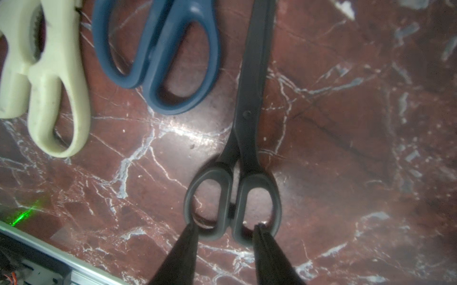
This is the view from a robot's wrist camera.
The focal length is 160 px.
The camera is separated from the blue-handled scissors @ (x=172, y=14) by 7.6 cm.
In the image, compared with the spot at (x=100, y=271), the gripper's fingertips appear higher.
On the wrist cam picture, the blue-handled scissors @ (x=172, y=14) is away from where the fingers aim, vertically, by 10.4 cm up.
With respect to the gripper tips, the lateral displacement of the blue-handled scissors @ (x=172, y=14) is 2.6 cm left.
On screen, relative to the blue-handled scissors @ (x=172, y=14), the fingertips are lower.
